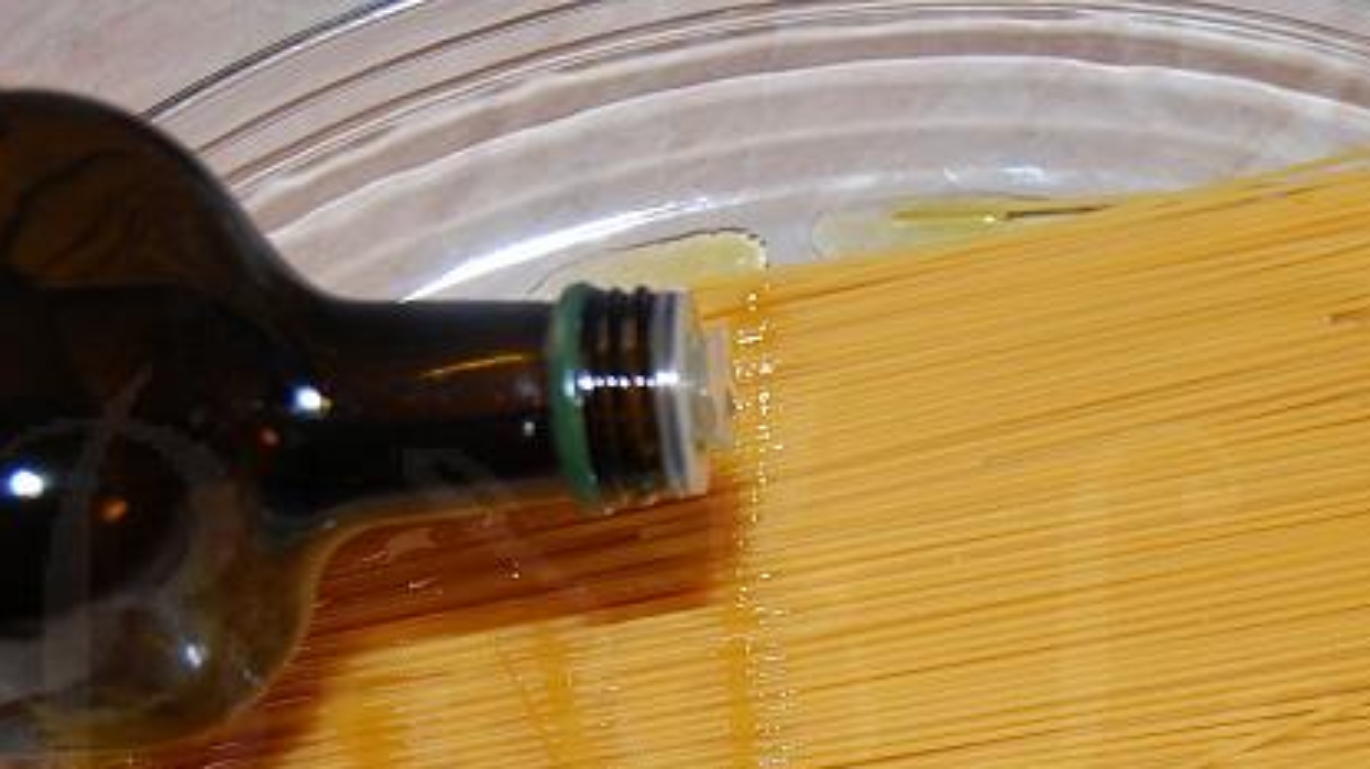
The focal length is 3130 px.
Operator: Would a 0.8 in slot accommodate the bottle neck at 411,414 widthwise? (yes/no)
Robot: No.
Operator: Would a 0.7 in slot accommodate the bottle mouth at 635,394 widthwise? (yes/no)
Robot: No.
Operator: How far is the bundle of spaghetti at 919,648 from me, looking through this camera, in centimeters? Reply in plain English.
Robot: The camera is separated from the bundle of spaghetti at 919,648 by 49 cm.
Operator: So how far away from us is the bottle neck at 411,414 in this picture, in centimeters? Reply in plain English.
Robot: The bottle neck at 411,414 sits 44 cm from the camera.
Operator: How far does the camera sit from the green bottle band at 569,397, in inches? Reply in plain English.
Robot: The distance from the camera to the green bottle band at 569,397 is 17 in.
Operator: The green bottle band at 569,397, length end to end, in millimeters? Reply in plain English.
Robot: The estimated length of the green bottle band at 569,397 is 29 mm.
